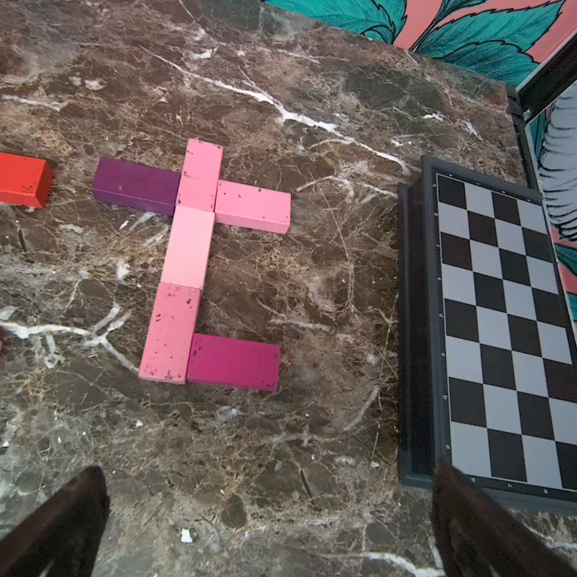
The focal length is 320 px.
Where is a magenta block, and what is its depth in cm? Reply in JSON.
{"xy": [228, 361], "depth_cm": 21.6}
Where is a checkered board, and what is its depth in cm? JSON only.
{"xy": [503, 375], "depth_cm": 23.4}
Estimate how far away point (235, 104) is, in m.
0.306
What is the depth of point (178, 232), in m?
0.237
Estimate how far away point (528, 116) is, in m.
0.460
